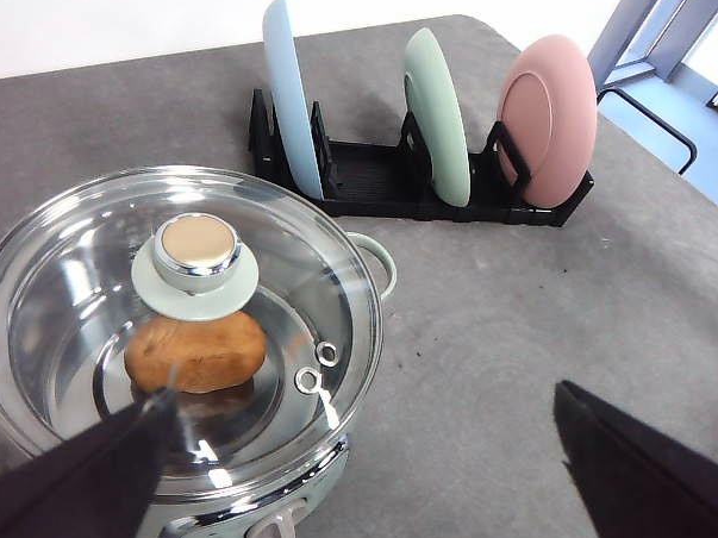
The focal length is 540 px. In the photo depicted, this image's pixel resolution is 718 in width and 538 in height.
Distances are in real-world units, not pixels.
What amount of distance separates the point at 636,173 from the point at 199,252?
0.79 metres

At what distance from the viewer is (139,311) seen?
435 millimetres

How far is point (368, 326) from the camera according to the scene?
0.38 m

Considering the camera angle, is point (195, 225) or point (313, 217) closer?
point (195, 225)

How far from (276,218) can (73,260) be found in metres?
0.14

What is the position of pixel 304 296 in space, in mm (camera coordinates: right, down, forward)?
(-46, 24, 458)

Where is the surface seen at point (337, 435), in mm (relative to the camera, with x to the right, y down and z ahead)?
(-13, 99, 323)

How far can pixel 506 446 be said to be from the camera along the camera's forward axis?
492 mm

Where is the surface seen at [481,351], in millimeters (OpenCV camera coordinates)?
(127, 86, 556)

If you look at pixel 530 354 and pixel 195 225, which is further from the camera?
pixel 530 354

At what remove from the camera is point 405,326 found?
0.55 meters

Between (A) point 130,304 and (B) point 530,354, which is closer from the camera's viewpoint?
(A) point 130,304

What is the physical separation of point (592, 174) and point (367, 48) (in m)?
0.42

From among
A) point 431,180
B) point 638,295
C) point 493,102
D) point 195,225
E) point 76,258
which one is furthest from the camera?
point 493,102

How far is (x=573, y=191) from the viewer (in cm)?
62.2

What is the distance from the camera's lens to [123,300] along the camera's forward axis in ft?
1.39

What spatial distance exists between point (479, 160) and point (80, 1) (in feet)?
1.73

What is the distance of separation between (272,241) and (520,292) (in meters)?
0.32

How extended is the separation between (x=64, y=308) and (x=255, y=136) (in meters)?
0.32

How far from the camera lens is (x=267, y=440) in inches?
15.46

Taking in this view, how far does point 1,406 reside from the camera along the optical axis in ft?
0.94

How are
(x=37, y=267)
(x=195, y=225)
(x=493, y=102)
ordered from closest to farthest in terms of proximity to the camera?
(x=195, y=225) < (x=37, y=267) < (x=493, y=102)

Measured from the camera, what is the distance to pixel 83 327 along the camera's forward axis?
1.320 feet
